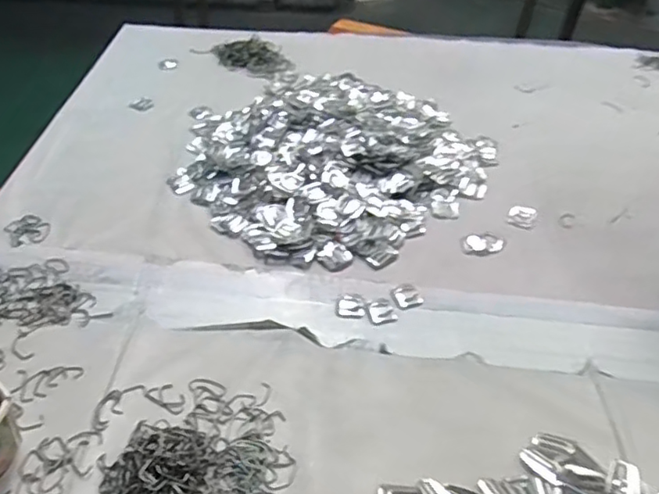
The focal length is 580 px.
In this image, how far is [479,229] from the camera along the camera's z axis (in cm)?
81.0

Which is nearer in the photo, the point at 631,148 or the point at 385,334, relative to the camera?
the point at 385,334

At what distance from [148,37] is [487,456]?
1019 millimetres

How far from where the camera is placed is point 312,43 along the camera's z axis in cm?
116.9

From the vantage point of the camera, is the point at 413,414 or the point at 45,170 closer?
the point at 413,414

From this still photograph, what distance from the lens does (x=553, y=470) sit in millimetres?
547

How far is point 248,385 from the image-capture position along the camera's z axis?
597mm

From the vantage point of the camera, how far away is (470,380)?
2.065 feet

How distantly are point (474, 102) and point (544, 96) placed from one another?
0.132 meters

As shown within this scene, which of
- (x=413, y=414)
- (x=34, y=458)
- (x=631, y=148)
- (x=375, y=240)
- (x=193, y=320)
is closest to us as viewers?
(x=34, y=458)

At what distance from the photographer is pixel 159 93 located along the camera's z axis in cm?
104.9

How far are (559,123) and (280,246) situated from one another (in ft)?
1.894

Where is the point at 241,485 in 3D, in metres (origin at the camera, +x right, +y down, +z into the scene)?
(-0.078, 0.213, 0.517)

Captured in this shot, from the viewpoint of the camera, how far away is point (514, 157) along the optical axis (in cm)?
94.0

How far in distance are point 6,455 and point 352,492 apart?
30.6cm

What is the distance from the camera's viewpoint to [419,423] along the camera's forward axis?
1.921 ft

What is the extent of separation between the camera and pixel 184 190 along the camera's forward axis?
0.829 metres

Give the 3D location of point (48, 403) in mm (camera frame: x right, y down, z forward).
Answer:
(-279, 156, 564)

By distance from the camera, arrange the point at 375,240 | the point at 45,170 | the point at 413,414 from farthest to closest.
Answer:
the point at 45,170 → the point at 375,240 → the point at 413,414

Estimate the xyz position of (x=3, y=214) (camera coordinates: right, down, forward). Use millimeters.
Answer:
(-427, -43, 738)

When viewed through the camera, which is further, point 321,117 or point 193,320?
point 321,117

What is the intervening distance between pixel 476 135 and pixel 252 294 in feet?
1.665

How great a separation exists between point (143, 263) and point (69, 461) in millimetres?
262
